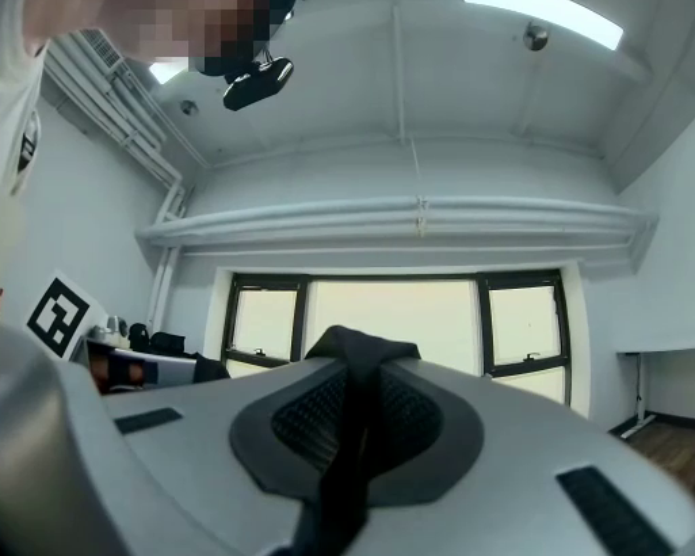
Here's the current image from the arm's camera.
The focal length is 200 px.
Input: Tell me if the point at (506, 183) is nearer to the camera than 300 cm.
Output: Yes
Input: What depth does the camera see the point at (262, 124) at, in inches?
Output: Around 72.0 in.
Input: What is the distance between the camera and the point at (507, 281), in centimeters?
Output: The camera is 156.5 cm from the point at (507, 281).
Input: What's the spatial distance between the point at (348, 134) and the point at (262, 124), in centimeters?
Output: About 97.7 cm apart.
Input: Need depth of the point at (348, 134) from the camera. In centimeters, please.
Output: The depth is 191.9 cm.
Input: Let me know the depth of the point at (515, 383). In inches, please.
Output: Looks like 54.2 in.
